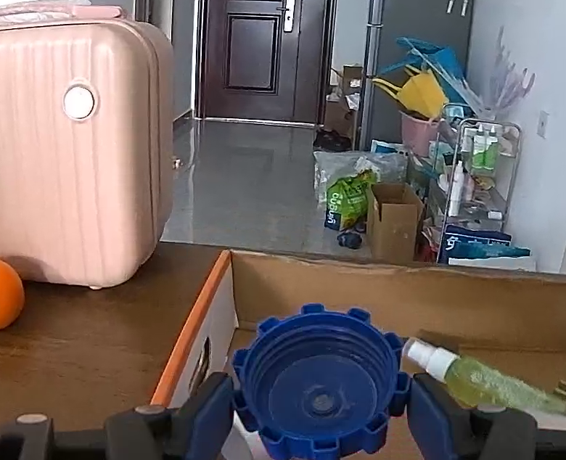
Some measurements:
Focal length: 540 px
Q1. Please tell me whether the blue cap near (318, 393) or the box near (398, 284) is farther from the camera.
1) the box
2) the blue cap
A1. 1)

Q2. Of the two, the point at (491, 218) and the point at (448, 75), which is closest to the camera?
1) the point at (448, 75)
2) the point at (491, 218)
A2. 2)

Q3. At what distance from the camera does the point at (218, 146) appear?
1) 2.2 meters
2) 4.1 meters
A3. 2)

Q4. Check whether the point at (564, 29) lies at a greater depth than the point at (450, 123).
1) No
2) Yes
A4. 1)

